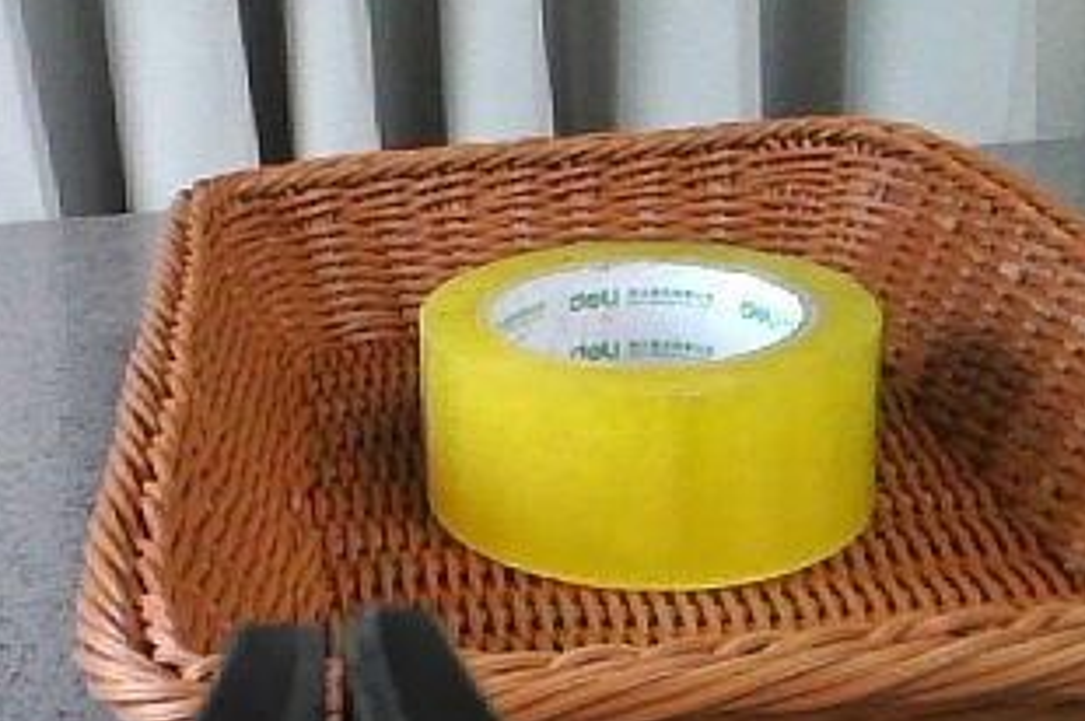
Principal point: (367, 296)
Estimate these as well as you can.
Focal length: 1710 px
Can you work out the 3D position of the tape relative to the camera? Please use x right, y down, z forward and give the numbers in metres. (0.062, 0.024, 0.375)
